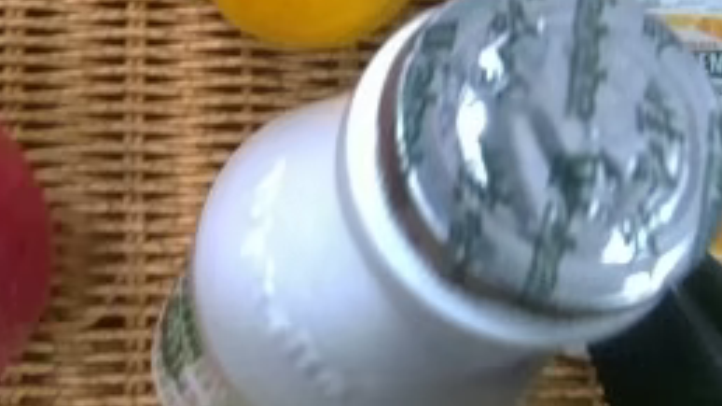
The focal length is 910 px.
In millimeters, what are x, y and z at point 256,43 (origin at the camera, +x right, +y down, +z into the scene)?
(-28, -42, 241)

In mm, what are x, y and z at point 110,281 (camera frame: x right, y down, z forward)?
(-61, 19, 214)

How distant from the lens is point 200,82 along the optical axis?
0.234m

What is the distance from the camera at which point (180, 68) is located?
234mm

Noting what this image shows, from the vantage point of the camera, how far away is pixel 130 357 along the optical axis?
0.207 m

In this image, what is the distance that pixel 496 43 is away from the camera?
7.6 cm

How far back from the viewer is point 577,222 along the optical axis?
7.4 cm

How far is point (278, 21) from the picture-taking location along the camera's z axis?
20.6 cm

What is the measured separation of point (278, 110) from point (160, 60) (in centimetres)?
3.3

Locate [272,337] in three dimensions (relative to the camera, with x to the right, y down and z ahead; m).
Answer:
(-0.010, 0.015, 0.099)

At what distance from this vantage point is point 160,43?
0.236 meters

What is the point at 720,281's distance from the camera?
10.8 centimetres

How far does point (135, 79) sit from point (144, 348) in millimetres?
70

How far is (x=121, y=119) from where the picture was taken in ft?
0.746
